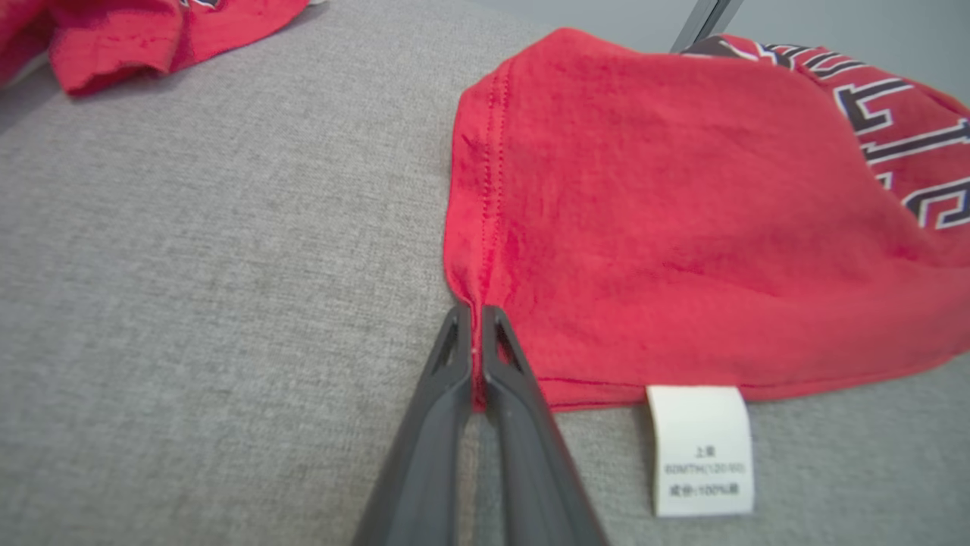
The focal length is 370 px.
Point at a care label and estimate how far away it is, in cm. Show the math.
Position in the image: (702, 429)
Opposite edges: (696, 386), (705, 515)
Size in pixels = √((705 − 696)² + (515 − 386)²) = 129 px
Actual size ≈ 3.2 cm
Depth = focal length × actual size ÷ size in pixels = 370 × 3.2 ÷ 129 = 9.2 cm
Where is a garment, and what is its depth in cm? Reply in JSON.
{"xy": [695, 251], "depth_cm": 11.6}
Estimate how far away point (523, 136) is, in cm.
12.7
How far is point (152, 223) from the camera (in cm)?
10.1
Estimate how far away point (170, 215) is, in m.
0.103
